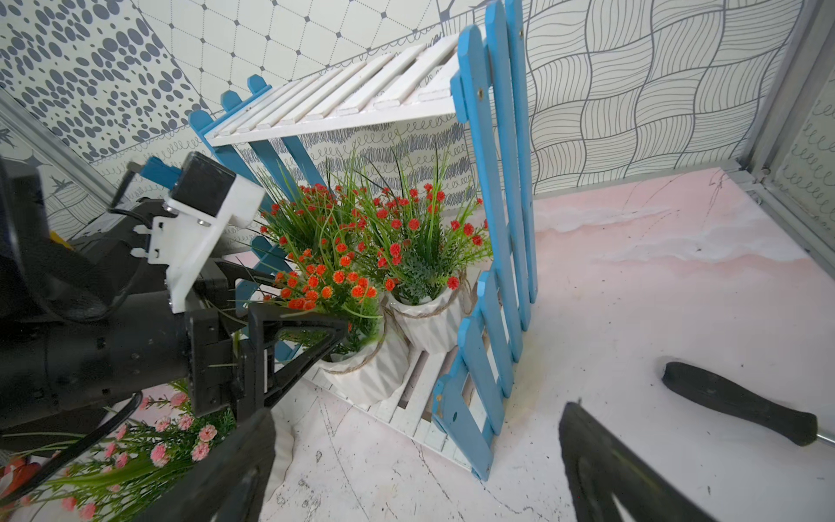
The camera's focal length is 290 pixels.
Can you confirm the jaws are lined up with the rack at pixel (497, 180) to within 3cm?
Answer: No.
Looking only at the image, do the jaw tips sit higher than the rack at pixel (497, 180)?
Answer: No.
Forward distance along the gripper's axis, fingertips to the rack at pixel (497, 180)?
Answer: Approx. 0.12m.
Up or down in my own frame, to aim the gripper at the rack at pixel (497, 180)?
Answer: Up.
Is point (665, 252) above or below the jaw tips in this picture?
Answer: Above.
